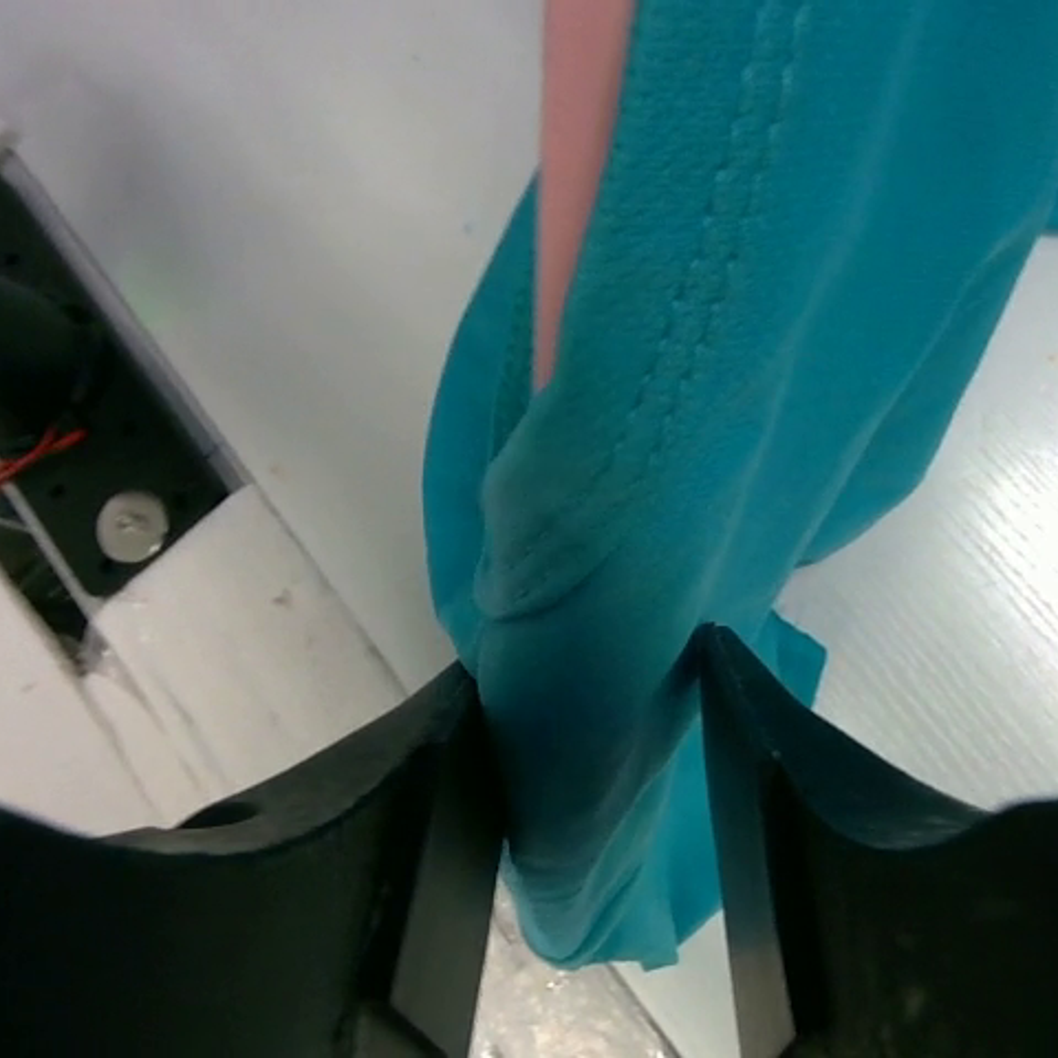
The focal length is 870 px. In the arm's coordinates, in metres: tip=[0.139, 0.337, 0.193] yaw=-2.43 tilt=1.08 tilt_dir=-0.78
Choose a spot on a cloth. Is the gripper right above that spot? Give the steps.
Cloth: pixel (827, 197)
Spot straight below the gripper: (608, 648)
Error right in the image: about 0.035 m
Error up in the image: about 0.044 m
Image right, in the arm's axes = (cos(yaw), sin(yaw)) = (cos(-2.43), sin(-2.43)) = (-0.757, -0.653)
Image up, in the arm's axes = (-sin(yaw), cos(yaw)) = (0.653, -0.757)
Move = error right * image right + error up * image up = 0.035 * (-0.757, -0.653) + 0.044 * (0.653, -0.757) = (0.002, -0.056) m
New position = tip + move = (0.139, 0.337) + (0.002, -0.056) = (0.141, 0.281) m
Distance to move = sqrt(0.002^2 + (-0.056)^2) = 0.056 m
Lined up (within 0.02 m)? 0.056 >= 0.02, so no
